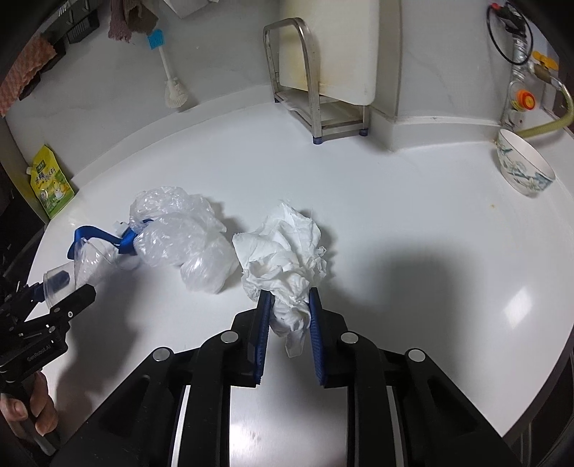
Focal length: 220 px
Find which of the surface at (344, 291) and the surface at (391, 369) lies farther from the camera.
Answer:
The surface at (344, 291)
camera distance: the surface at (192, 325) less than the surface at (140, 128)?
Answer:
Yes
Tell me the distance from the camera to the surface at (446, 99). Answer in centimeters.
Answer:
19.5 cm
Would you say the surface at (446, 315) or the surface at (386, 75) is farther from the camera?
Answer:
The surface at (386, 75)
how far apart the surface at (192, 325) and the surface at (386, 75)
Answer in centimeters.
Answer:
32.3 cm
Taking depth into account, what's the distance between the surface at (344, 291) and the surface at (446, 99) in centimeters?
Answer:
29.8 cm
